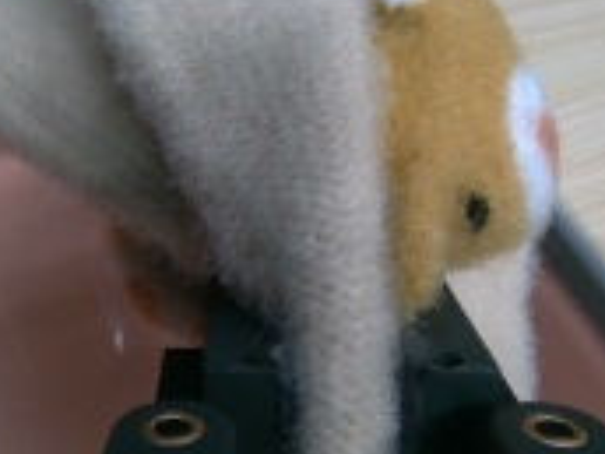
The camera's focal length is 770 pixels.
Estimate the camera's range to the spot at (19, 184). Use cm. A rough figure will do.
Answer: The camera is 23 cm from the spot at (19, 184).
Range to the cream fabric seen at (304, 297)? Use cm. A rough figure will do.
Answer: 9 cm from the camera.
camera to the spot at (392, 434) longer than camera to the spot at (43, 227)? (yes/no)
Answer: No
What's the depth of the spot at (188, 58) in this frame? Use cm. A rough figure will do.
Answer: Depth: 9 cm.
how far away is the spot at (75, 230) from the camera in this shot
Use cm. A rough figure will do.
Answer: Somewhere near 23 cm.
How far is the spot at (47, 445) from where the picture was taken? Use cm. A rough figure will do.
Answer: It's about 20 cm away.
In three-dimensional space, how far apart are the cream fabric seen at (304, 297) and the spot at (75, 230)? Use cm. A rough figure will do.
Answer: I'd say 16 cm.
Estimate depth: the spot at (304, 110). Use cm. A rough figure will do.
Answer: Depth: 9 cm.
